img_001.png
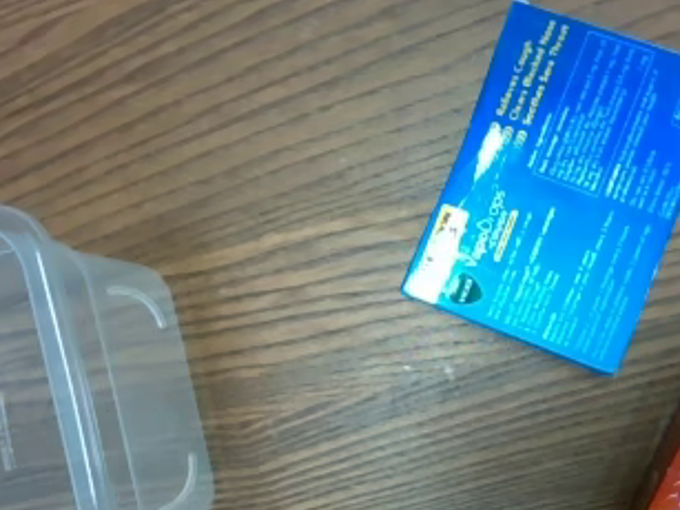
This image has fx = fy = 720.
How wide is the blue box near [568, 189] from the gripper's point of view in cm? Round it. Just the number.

8

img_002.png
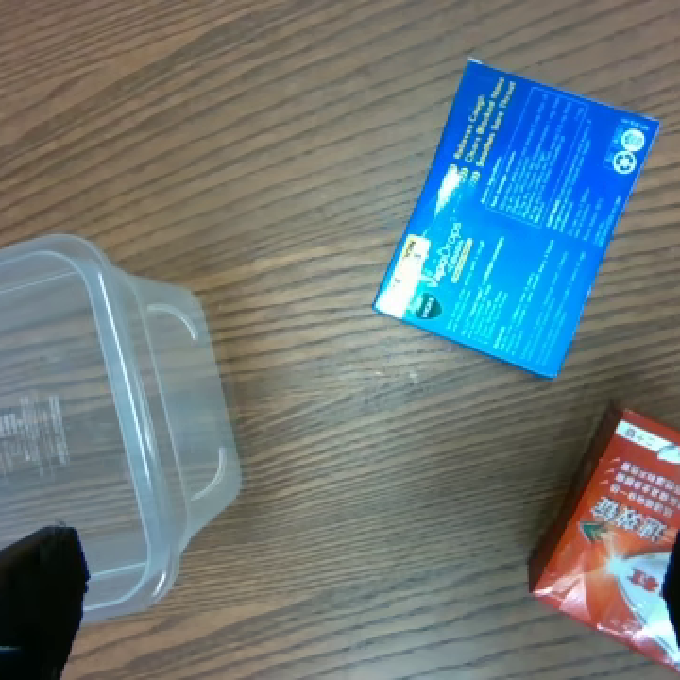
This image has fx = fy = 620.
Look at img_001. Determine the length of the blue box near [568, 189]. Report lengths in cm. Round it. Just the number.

11

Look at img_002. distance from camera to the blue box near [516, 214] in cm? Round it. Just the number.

25

